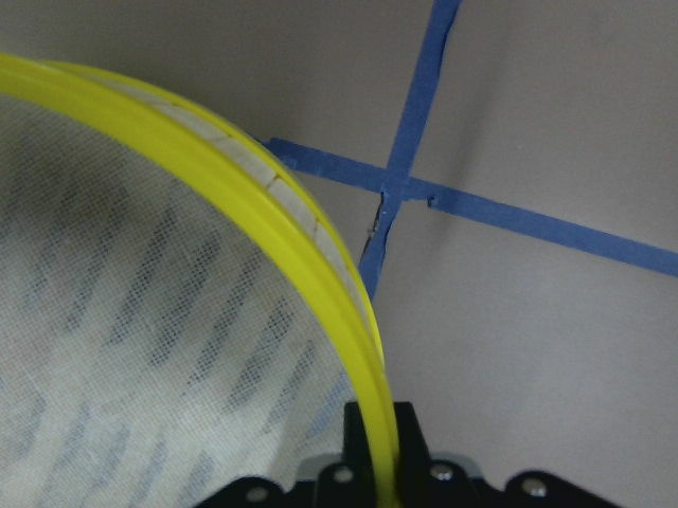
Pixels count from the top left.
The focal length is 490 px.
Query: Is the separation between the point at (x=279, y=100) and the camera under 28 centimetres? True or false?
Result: True
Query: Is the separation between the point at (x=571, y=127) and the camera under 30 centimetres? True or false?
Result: True
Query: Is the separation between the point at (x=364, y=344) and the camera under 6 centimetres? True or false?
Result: False
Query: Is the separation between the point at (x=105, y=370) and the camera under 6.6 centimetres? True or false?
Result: False
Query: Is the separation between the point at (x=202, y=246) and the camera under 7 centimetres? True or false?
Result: False
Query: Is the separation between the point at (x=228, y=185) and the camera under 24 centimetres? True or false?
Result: True
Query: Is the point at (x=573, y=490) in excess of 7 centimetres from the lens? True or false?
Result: True
